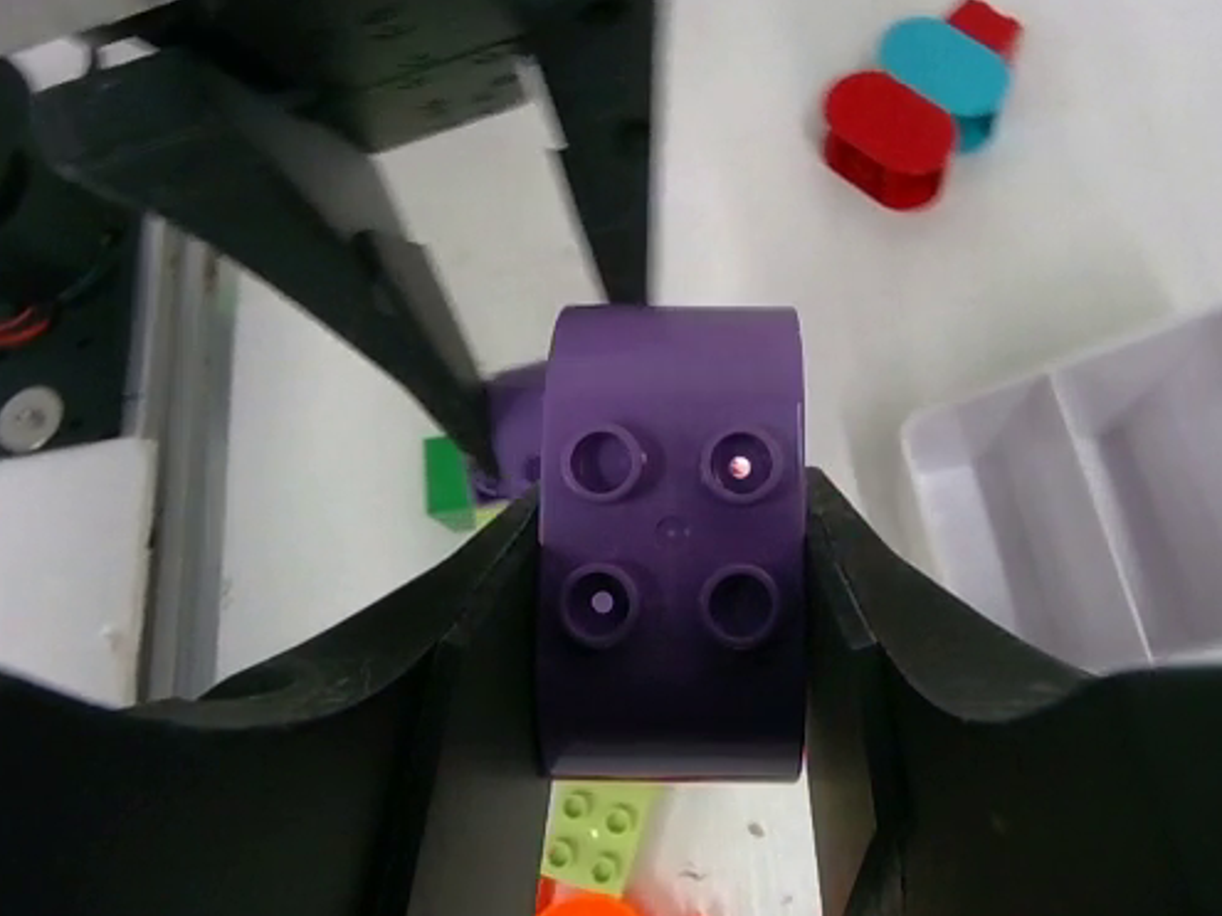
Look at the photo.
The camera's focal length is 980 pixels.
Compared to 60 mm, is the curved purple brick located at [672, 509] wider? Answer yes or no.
no
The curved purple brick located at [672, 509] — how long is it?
about 58 mm
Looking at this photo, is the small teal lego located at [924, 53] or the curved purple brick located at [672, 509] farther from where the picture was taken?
the small teal lego
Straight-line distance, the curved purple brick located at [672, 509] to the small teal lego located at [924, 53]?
about 363 mm
